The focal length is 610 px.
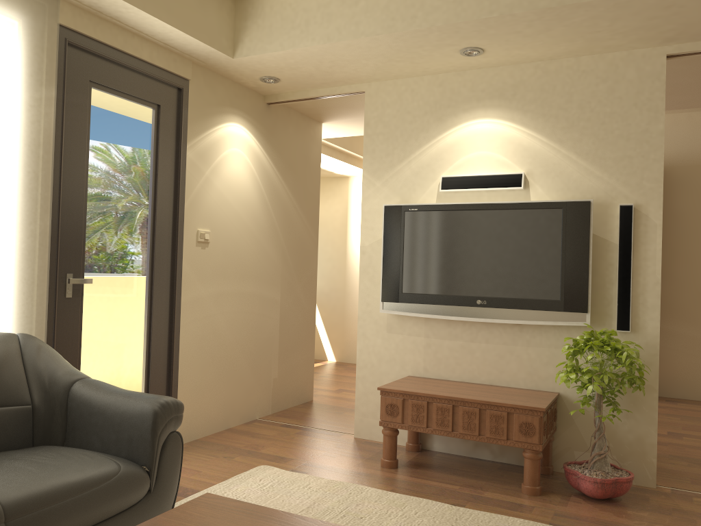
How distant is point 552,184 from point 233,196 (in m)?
2.27

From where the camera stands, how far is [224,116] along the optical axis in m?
4.45

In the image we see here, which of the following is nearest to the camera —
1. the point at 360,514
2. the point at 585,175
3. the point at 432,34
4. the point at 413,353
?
the point at 360,514

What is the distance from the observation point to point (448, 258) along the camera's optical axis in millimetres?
4029

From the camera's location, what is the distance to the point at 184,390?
13.5 feet

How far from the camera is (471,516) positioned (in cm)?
304

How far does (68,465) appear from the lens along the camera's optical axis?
2.24 metres

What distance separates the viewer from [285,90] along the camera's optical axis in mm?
4726

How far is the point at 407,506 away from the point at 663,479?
172 cm

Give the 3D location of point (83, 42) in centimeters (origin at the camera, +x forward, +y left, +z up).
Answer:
(335, 147, 122)

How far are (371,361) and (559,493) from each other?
1532 millimetres

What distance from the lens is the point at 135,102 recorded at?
3.75 meters

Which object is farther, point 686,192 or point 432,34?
point 686,192

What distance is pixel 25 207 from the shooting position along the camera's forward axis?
305cm

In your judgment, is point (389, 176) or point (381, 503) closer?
point (381, 503)

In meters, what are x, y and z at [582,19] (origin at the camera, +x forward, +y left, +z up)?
(3.26, -1.25, 1.31)

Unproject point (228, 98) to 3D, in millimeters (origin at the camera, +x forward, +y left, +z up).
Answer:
(4480, 902, 1210)

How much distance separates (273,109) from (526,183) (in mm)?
2206

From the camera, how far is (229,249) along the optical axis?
178 inches

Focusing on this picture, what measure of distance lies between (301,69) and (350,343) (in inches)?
180

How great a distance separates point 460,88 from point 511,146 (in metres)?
0.55

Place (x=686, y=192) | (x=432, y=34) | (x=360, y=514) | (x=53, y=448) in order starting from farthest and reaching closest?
(x=686, y=192) → (x=432, y=34) → (x=360, y=514) → (x=53, y=448)

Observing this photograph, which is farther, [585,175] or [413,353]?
[413,353]
